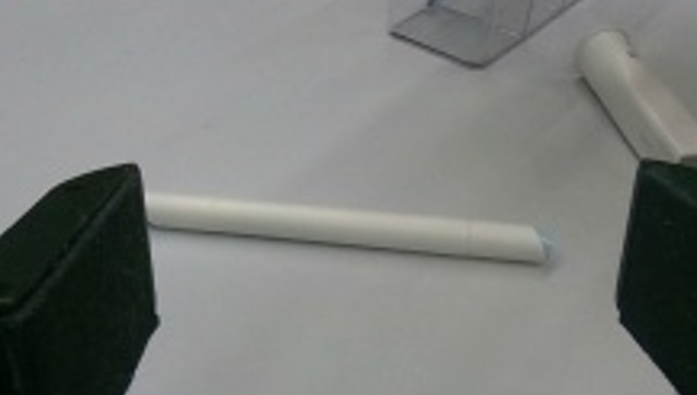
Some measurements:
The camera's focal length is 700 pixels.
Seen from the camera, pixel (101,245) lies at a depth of 4in.
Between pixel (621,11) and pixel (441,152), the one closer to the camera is pixel (441,152).
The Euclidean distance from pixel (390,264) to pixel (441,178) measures 2in.
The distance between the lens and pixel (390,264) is 10in.
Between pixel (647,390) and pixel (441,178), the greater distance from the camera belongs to pixel (441,178).
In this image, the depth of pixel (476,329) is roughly 9in.
